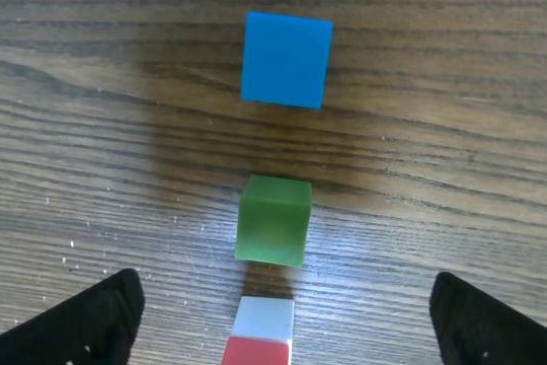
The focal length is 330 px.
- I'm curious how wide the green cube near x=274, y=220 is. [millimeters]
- about 25 millimeters
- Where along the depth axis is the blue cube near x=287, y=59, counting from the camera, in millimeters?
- about 101 millimeters
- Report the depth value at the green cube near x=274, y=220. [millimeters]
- about 120 millimeters
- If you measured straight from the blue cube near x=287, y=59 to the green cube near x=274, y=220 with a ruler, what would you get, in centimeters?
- about 5.5 centimeters
